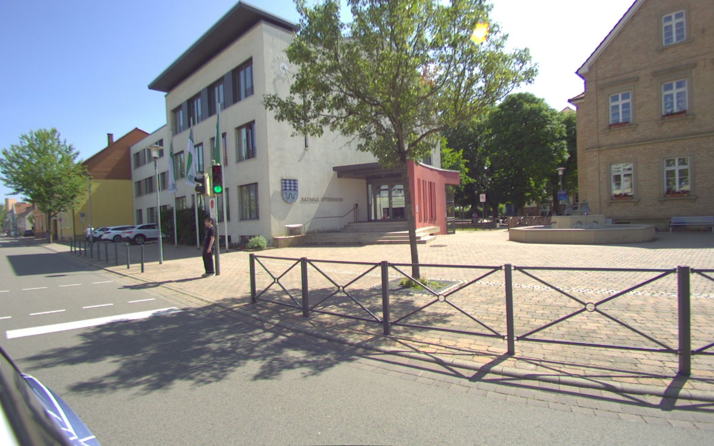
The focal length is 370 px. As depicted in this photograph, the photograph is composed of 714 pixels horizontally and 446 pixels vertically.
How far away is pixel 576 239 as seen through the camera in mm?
15577

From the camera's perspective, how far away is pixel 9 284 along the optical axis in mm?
10659

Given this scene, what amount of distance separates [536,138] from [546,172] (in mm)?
4312

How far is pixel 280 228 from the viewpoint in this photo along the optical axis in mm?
19301

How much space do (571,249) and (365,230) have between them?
1094cm

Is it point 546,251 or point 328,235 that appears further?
point 328,235

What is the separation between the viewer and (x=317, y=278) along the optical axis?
9.60 metres

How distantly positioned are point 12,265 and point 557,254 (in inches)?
897

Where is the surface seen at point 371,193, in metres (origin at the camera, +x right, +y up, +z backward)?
(1.32, 1.81, -24.24)

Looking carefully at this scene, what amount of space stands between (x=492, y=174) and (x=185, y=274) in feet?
141

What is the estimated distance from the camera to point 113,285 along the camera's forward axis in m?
9.97

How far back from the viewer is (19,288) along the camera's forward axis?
9654 mm

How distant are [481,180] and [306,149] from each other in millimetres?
25412

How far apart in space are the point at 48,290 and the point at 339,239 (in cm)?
1220

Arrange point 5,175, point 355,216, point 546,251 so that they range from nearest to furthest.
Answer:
point 546,251 → point 355,216 → point 5,175

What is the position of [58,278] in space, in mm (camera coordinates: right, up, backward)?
(-9411, -1785, -11924)

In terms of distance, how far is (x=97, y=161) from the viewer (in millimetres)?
43371

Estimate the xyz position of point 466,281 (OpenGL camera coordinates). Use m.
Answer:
(2.55, -1.28, -8.23)

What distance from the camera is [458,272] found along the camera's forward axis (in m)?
9.45

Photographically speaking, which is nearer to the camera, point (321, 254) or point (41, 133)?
point (321, 254)

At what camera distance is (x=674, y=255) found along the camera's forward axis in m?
10.4

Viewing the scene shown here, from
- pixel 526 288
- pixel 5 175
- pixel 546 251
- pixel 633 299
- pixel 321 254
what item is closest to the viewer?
pixel 633 299
